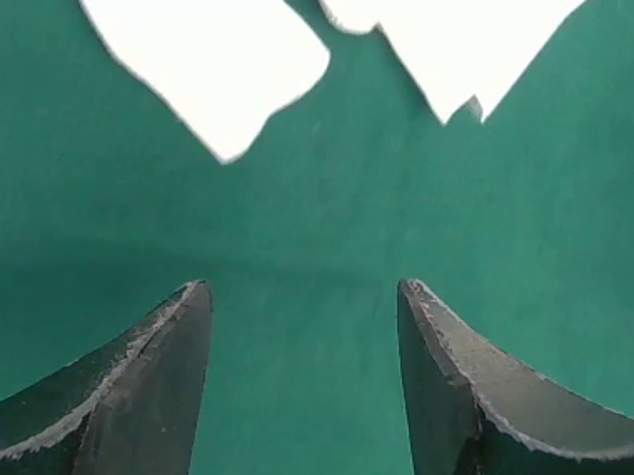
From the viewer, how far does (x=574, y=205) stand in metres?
0.282

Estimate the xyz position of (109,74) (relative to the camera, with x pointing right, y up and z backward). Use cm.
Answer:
(-5.9, 4.7, -18.4)

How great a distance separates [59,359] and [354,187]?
10.7cm

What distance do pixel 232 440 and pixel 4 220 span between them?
0.323 ft

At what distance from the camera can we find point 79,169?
0.184 metres

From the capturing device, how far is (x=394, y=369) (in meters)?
0.245

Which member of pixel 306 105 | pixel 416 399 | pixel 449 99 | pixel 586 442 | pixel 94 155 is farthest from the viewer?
pixel 449 99

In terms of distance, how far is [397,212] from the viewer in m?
0.237

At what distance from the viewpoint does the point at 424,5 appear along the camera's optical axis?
228 mm

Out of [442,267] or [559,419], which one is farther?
[442,267]

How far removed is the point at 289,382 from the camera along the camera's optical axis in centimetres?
22.4

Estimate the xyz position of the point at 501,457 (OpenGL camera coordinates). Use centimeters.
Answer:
(1.8, -2.1, -6.4)

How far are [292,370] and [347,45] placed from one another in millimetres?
112

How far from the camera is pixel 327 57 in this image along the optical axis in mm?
212

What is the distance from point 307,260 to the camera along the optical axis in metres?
0.222

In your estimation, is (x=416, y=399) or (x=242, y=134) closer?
(x=416, y=399)

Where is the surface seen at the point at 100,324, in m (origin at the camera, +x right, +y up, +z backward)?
(-0.062, -0.025, -0.192)

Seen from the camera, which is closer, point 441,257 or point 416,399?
point 416,399

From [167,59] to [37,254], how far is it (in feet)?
0.216

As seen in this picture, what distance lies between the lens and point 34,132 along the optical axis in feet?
0.580

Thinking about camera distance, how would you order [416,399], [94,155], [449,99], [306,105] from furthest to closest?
[449,99], [306,105], [94,155], [416,399]

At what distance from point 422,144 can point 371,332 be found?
0.072 metres

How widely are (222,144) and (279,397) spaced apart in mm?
87
